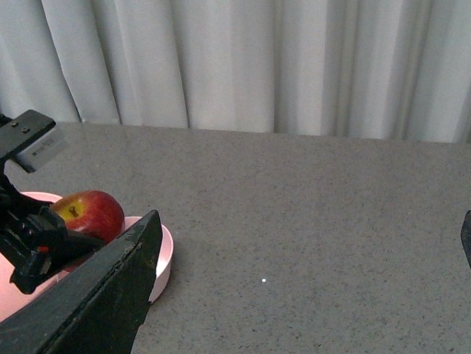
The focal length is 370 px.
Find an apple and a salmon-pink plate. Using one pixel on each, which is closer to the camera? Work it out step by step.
Apple: pixel (93, 213), depth ≈ 36.3 cm
Salmon-pink plate: pixel (1, 298), depth ≈ 40.5 cm
Comparison: 36.3 < 40.5
Answer: apple
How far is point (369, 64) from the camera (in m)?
0.671
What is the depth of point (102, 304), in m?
0.071
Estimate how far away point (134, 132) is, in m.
0.734
